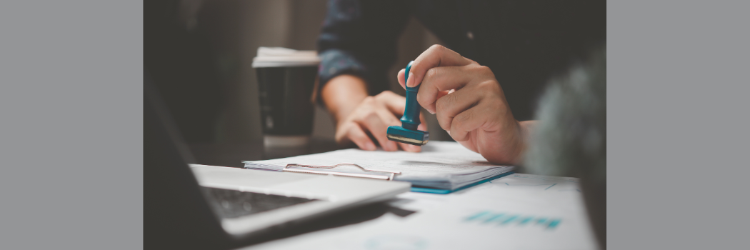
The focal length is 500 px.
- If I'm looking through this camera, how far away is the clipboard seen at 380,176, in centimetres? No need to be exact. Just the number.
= 45
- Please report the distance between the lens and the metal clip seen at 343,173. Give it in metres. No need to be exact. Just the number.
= 0.47
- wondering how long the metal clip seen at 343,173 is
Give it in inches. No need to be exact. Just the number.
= 4
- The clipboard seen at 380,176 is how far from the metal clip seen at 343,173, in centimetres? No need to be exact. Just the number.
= 4
